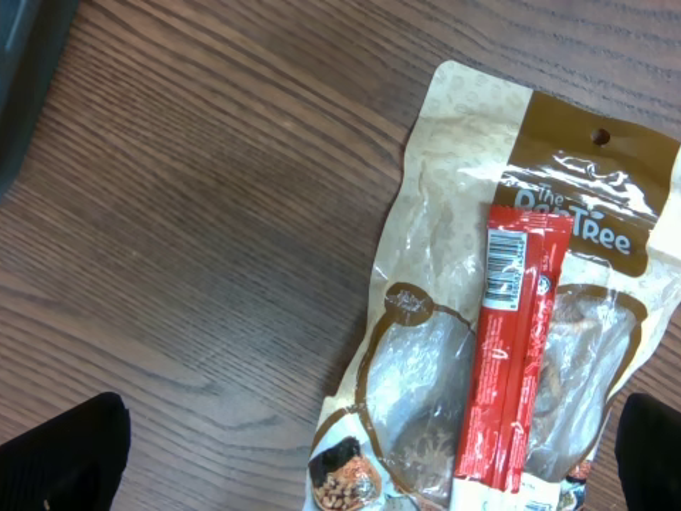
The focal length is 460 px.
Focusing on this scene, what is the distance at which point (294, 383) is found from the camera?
245mm

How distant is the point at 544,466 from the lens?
210 mm

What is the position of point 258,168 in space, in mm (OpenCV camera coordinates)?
(-38, -42, 222)

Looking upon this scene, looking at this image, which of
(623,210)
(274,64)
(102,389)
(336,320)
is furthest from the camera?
(102,389)

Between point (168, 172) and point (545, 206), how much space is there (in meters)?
0.17

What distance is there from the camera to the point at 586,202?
190 mm

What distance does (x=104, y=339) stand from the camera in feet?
0.82

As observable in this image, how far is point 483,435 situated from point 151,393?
0.575ft

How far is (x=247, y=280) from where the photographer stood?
0.23 m

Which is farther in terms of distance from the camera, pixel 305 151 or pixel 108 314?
pixel 108 314

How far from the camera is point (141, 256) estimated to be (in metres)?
0.24

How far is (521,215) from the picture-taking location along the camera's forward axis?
18.3cm

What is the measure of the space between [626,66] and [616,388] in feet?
0.49

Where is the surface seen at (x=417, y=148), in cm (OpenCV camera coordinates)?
(3.5, -4.8, 20.7)

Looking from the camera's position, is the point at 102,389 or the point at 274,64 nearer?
the point at 274,64

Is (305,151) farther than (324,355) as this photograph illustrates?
No

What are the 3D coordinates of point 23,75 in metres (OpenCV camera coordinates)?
(-0.130, -0.074, 0.196)

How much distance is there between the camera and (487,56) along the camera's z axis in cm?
20.1

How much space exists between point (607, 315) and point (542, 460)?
7.5 centimetres

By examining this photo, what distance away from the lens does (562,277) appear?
190 mm

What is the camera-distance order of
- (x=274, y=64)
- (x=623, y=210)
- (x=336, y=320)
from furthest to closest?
(x=336, y=320) > (x=274, y=64) > (x=623, y=210)

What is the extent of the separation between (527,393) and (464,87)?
13.7 cm

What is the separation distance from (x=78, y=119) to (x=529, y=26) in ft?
0.70
